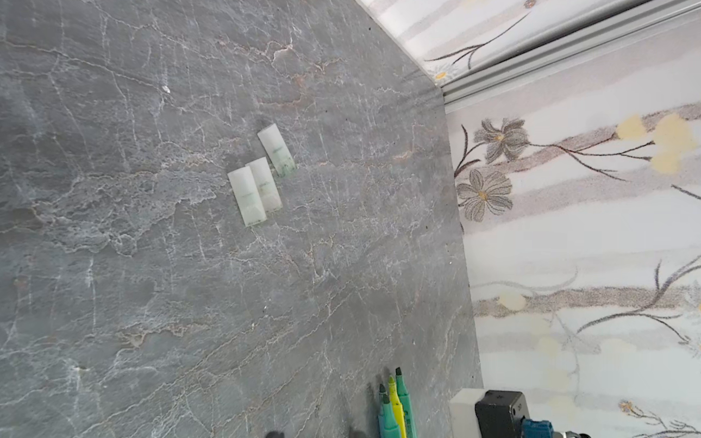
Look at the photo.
<question>Could you work out the distance between the surface at (205, 157) and the surface at (9, 424)? [cm]</question>
<answer>Roughly 15.4 cm in a straight line.</answer>
<question>the camera and the surface at (406, 218) more than 30 cm apart? Reply YES or NO.</question>
<answer>YES.</answer>
<question>How far into the scene is the surface at (549, 24), counting from the camera? [cm]</question>
<answer>Around 68.7 cm.</answer>
<question>Please tell me the depth of the surface at (119, 133) as seen from the camera. [cm]</question>
<answer>Maybe 18.1 cm.</answer>
<question>depth from camera for the surface at (9, 424)
[cm]</question>
<answer>Around 12.4 cm.</answer>
<question>I need to know which of the surface at (404, 402) and the surface at (6, 233) is farther from the camera.</question>
<answer>That would be the surface at (404, 402).</answer>
<question>Find the depth of the surface at (205, 157). [cm]</question>
<answer>It's roughly 22.5 cm from the lens.</answer>
<question>Say how far the surface at (549, 24) is from the surface at (406, 218). [cm]</question>
<answer>45.8 cm</answer>
